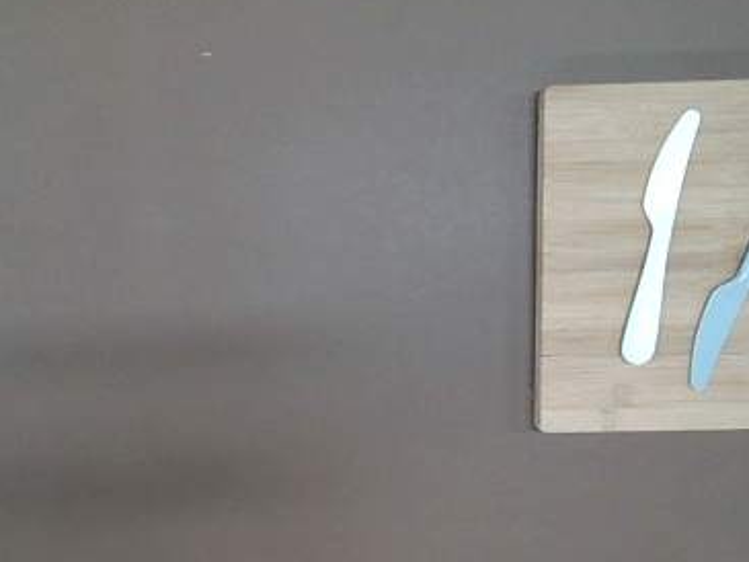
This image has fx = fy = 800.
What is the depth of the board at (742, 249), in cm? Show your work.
Actual span ≈ 23.7 cm
Edge pixels: (739, 80), (746, 426)
Span in the image = sqrt((746 - 739)^2 + (426 - 80)^2) = 346 px
Depth = focal length * actual span / span in the image = 800 * 23.7 / 346 = 54.8 cm
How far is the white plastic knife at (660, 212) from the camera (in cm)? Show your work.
Actual span ≈ 16.7 cm
Edge pixels: (632, 363), (679, 118)
Span in the image = sqrt((679 - 632)^2 + (363 - 118)^2) = 249 px
Depth = focal length * actual span / span in the image = 800 * 16.7 / 249 = 53.7 cm
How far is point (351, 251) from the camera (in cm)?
56.0
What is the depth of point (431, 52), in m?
0.539
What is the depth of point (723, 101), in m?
0.525
